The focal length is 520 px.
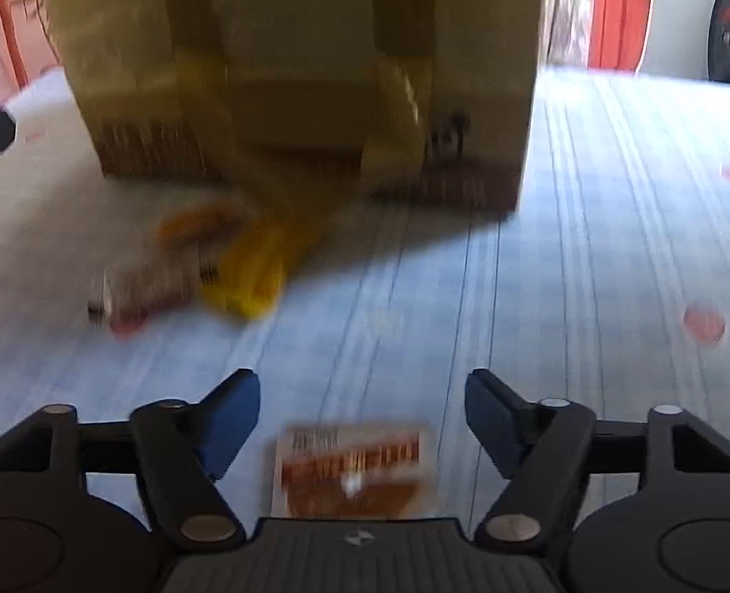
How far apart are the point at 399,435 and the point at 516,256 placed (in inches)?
4.54

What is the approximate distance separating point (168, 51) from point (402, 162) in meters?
0.142

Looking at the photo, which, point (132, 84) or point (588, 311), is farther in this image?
point (132, 84)

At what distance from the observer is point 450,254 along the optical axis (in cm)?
26.2

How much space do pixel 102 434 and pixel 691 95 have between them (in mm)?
500

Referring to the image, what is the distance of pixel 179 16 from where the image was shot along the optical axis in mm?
224

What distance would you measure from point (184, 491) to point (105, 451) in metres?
0.022

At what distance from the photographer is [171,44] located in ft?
0.778

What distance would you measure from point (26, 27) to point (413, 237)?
62.8cm

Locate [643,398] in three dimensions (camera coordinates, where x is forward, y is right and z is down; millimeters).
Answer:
(194, 117, 45)

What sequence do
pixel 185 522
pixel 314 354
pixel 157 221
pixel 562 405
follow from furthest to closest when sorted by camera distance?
pixel 157 221
pixel 314 354
pixel 562 405
pixel 185 522

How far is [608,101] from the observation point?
36.9 cm

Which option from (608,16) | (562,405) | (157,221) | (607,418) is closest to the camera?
(562,405)

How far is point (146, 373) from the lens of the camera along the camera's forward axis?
224 mm

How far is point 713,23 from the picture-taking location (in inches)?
42.32

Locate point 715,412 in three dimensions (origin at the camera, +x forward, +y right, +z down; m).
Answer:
(0.183, 0.151, 0.054)

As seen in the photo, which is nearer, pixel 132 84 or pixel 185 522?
pixel 185 522

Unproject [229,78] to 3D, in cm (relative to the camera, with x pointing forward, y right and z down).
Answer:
(24.6, -7.1, -11.3)

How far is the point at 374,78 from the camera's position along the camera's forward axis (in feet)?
0.752

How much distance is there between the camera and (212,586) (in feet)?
0.156

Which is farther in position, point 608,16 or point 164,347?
point 608,16

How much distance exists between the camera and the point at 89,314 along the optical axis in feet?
0.824

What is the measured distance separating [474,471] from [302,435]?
68 millimetres
